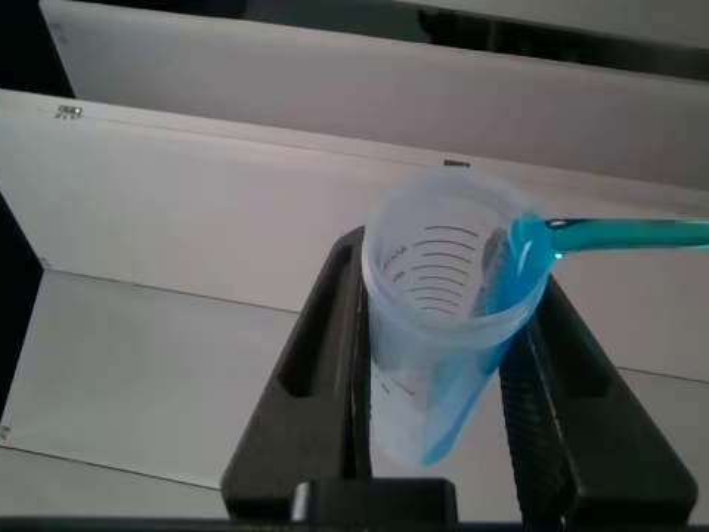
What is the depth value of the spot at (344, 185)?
0.854m.

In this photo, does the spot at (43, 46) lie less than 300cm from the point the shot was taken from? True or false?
True.

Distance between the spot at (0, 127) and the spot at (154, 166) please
0.315m.

